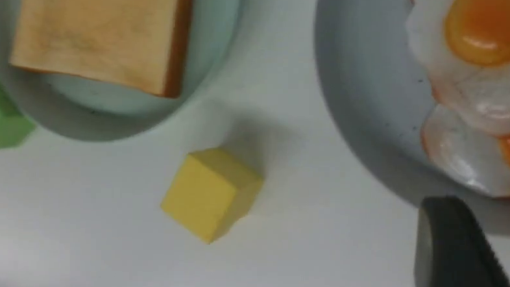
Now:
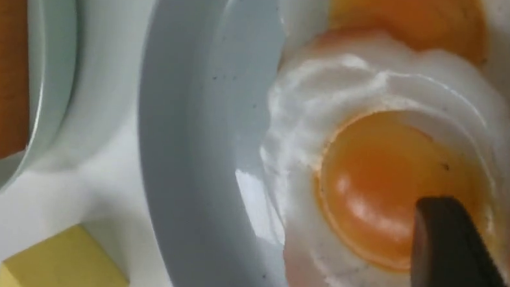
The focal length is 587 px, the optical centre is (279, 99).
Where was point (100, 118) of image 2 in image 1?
[250, 61]
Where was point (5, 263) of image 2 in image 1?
[190, 154]
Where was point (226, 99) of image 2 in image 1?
[364, 12]
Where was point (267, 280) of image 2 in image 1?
[396, 129]
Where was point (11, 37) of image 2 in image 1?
[185, 10]
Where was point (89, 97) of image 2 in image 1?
[241, 47]
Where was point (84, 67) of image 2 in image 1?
[239, 27]
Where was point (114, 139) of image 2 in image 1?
[261, 73]
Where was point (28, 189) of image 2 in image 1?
[169, 140]
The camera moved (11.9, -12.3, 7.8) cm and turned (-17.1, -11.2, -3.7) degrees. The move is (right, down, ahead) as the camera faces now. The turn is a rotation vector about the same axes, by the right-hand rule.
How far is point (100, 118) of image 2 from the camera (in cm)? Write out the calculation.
In image 1: (250, 61)
Lens distortion: small
Corrected for the turn = (250, 61) rotated by (17.1, 11.2, 3.7) degrees = (377, -124)
Parallax in x = 377 − 100 = 277 px
Pixels from centre = 377 − 279 = 98 px
Depth = (focal length × move right − pixels from centre × move ahead) / parallax = (587 × 11.9 − 98 × 7.8) / 277 = (6985.3 − 764.4) / 277 = 6220.9 / 277 = 22.5 cm
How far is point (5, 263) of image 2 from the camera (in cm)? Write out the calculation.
In image 1: (190, 154)
Lens distortion: small
Corrected for the turn = (190, 154) rotated by (17.1, 11.2, 3.7) degrees = (308, -25)
Parallax in x = 308 − 5 = 303 px
Pixels from centre = 308 − 279 = 29 px
Depth = (focal length × move right − pixels from centre × move ahead) / parallax = (587 × 11.9 − 29 × 7.8) / 303 = (6985.3 − 226.2) / 303 = 6759.1 / 303 = 22.3 cm
